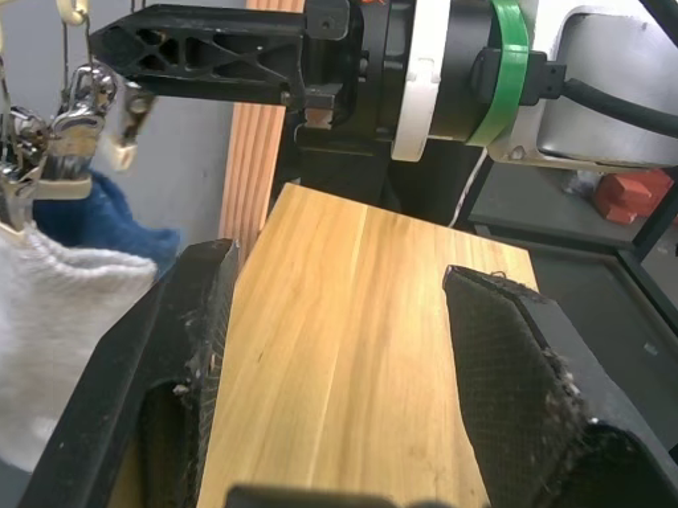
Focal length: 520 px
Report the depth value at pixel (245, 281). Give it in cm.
44.2 cm
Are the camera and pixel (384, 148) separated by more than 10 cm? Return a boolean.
True
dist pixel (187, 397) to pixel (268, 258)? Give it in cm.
41.2 cm
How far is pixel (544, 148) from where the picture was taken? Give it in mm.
164 mm
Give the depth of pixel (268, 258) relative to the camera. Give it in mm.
471 mm
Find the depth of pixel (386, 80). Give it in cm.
14.8 cm
